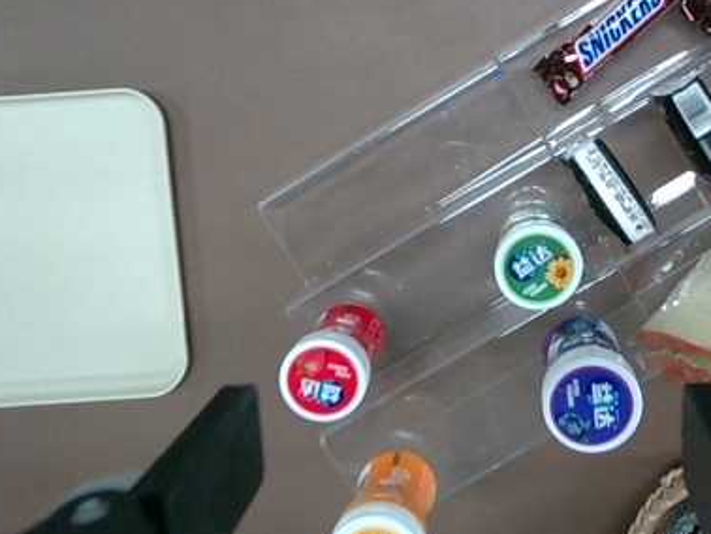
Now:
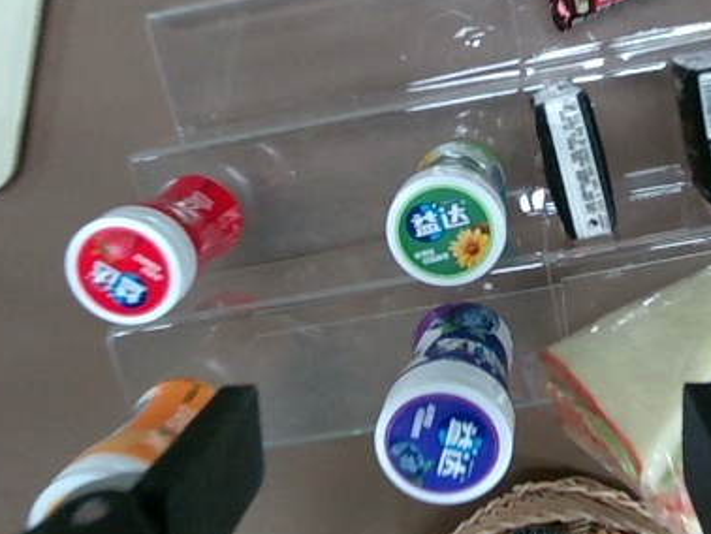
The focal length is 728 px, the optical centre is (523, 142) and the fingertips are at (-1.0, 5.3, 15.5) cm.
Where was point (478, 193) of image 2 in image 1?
[551, 232]
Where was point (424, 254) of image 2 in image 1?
[529, 289]
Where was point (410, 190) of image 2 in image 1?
[504, 247]
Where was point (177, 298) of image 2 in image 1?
[365, 387]
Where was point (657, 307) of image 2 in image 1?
[705, 266]
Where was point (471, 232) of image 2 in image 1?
[556, 261]
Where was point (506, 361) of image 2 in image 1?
[615, 345]
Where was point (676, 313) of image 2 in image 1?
out of view
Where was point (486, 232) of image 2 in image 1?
[567, 257]
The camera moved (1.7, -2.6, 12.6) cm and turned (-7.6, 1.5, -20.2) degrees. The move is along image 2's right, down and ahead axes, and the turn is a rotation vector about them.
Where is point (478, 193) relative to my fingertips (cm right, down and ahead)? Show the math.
Match in image 1: (551, 232)
Lens distortion: small
Without the rotation = (551, 232) rotated by (7.6, -1.5, 20.2) degrees = (516, 138)
Disparity in y = 138 − 193 = -55 px
Pixels from centre = 138 − 142 = -4 px
Depth = (focal length × move down − pixels from centre × move ahead) / disparity = (728 × (-2.6) − (-4) × 12.6) / (-55) = (-1892.8 − (-50.4)) / (-55) = -1842.4 / (-55) = 33.5 cm
Right of the camera = (x − centre x) × depth / focal length = (478 − 523) × 33.5 / 728 = -2.1 cm
Down from the camera = (y − centre y) × depth / focal length = (193 − 142) × 33.5 / 728 = 2.3 cm
Offset = (right, down, depth) − fingertips = (-2.1, 2.3, 33.5) − (-1.0, 5.3, 15.5) = (-1.1, -3.0, 18.0) cm
Between the fingers? no
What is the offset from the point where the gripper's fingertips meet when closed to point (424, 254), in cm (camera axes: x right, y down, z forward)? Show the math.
Match in image 1: (529, 289)
Lens distortion: small
Without the rotation = (529, 289) rotated by (7.6, -1.5, 20.2) degrees = (477, 182)
Disparity in y = 182 − 254 = -72 px
Pixels from centre = 182 − 142 = 40 px
Depth = (focal length × move down − pixels from centre × move ahead) / disparity = (728 × (-2.6) − 40 × 12.6) / (-72) = (-1892.8 − 504) / (-72) = -2396.8 / (-72) = 33.3 cm
Right of the camera = (x − centre x) × depth / focal length = (424 − 523) × 33.3 / 728 = -4.5 cm
Down from the camera = (y − centre y) × depth / focal length = (254 − 142) × 33.3 / 728 = 5.1 cm
Offset = (right, down, depth) − fingertips = (-4.5, 5.1, 33.3) − (-1.0, 5.3, 15.5) = (-3.5, -0.2, 17.8) cm
Between the fingers? no
